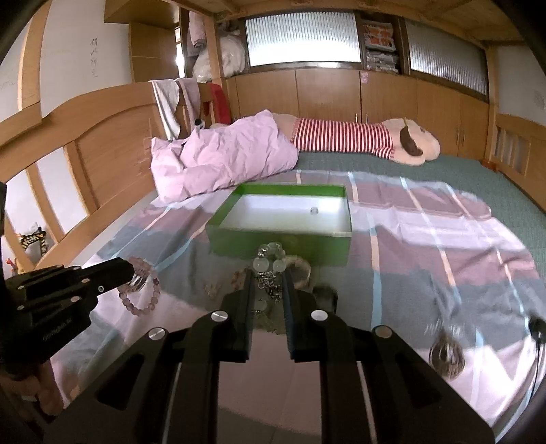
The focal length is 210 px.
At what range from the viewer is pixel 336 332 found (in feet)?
0.223

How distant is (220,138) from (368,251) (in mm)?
635

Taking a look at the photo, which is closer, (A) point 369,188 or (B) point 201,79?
(A) point 369,188

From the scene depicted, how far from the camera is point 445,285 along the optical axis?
0.270 m

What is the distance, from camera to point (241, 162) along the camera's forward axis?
0.693 m

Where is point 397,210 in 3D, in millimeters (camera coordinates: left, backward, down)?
(-343, -493, -31)

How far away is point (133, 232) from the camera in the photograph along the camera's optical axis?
20.89 inches

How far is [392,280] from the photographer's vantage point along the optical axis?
31.6cm

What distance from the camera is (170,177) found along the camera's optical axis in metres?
0.633

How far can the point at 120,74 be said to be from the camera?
1.264 metres

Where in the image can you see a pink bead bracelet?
[142,290]

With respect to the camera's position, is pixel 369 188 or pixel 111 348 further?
pixel 369 188

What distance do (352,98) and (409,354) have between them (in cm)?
130.4

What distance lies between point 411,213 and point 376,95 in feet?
2.941

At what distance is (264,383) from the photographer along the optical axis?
208 millimetres

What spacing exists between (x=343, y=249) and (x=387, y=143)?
0.804 meters

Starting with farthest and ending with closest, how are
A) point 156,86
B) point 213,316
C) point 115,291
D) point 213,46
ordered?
point 213,46 > point 156,86 > point 115,291 > point 213,316

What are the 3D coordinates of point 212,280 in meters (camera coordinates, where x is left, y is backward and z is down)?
(0.105, -0.369, 0.107)
